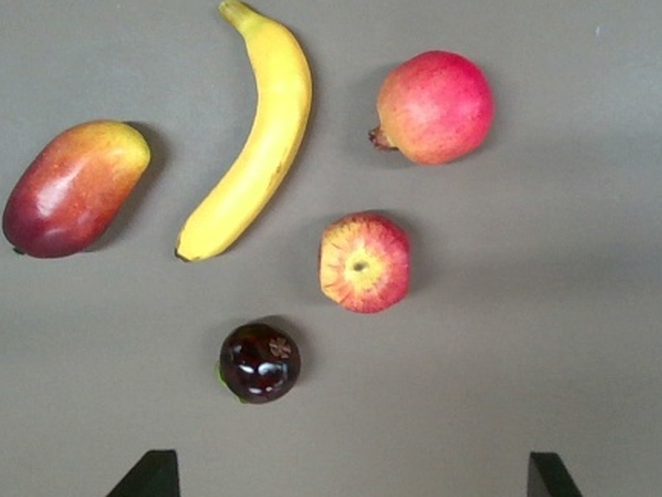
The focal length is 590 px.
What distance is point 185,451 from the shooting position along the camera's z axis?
508 mm

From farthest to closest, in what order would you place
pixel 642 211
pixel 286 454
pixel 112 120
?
pixel 286 454 > pixel 112 120 > pixel 642 211

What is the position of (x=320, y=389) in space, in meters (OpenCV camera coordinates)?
(-0.008, 0.115, 0.487)

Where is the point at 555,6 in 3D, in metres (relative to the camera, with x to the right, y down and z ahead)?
(0.164, -0.176, 0.419)

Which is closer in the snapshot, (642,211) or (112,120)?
(642,211)

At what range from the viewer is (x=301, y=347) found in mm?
482

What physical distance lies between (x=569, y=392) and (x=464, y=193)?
186 mm

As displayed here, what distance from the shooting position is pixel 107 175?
1.406ft

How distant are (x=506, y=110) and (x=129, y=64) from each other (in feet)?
0.930

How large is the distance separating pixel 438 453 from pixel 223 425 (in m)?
0.180

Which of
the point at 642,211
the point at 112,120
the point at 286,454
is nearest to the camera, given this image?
the point at 642,211

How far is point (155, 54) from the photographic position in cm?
45.5

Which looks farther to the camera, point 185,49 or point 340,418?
point 340,418

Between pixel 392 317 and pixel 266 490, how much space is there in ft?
0.611

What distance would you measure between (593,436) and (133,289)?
15.55 inches

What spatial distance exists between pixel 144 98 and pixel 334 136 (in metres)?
0.145

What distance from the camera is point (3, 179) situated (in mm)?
481

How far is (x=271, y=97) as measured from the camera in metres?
0.415

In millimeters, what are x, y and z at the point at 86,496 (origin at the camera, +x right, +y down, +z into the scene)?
(-208, 212, 523)

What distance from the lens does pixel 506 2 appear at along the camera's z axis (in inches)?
16.63

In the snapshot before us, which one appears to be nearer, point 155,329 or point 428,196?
point 428,196

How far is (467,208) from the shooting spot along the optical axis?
0.450 m

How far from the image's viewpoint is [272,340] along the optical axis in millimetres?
440
